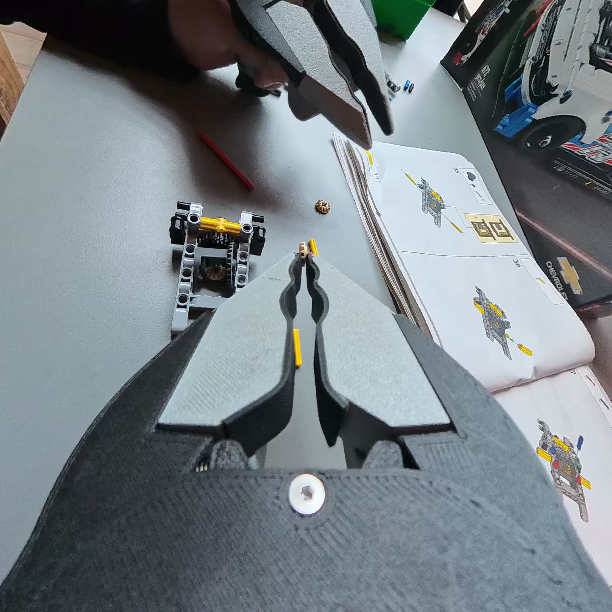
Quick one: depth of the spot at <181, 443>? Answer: 6.3 cm
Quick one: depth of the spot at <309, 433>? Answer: 18.1 cm
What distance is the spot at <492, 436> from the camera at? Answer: 6.5 cm
